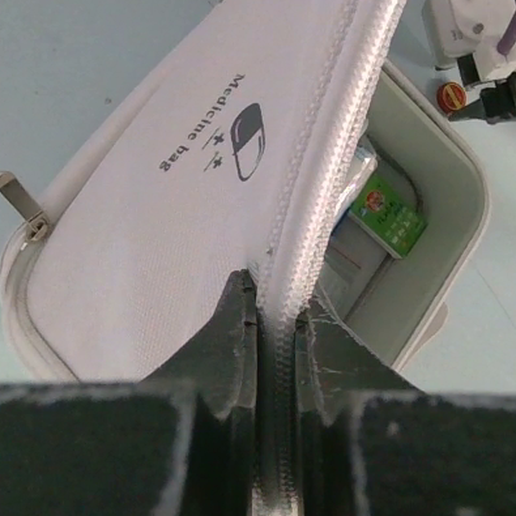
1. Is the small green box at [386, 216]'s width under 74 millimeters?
yes
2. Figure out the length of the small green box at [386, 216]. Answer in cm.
5.7 centimeters
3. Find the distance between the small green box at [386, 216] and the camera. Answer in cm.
41.9 centimeters
